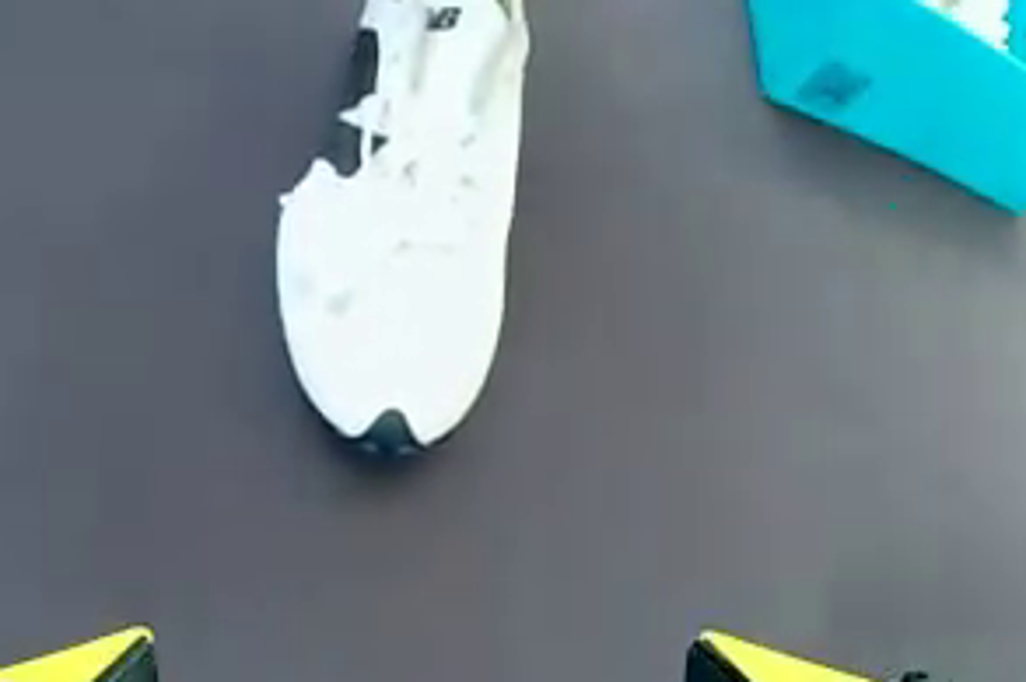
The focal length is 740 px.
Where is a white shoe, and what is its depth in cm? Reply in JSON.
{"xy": [397, 218], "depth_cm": 30.4}
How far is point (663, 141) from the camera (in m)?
0.434
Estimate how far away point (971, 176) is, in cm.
47.3
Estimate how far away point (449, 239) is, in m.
0.306
